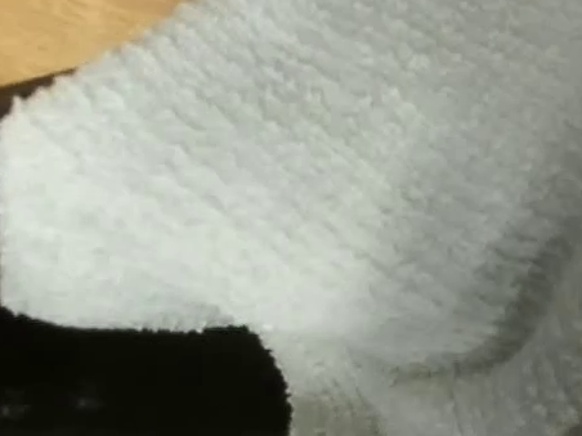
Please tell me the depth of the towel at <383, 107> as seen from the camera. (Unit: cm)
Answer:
That's 16.1 cm.
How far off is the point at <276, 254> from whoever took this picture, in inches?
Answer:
Around 6.5 in.
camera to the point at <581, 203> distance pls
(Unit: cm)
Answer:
It's about 15.3 cm away.
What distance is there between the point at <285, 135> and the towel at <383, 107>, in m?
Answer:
Approximately 0.017 m.
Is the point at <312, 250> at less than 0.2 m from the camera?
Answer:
Yes.
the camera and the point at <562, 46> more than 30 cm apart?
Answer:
No.
